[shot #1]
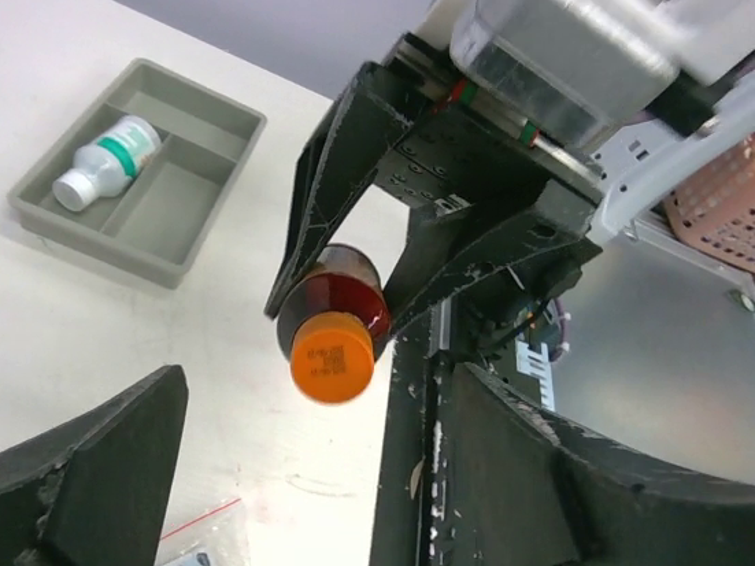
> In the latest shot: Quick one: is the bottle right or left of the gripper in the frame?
Left.
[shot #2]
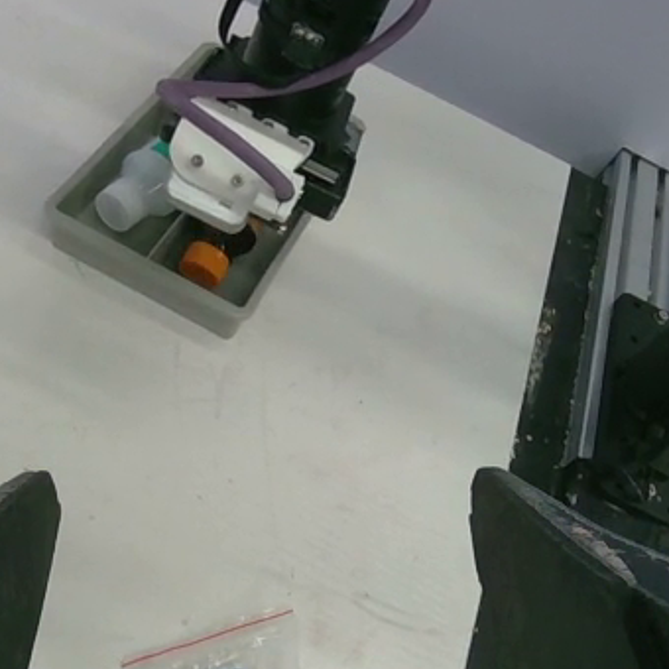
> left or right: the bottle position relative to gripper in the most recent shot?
Left.
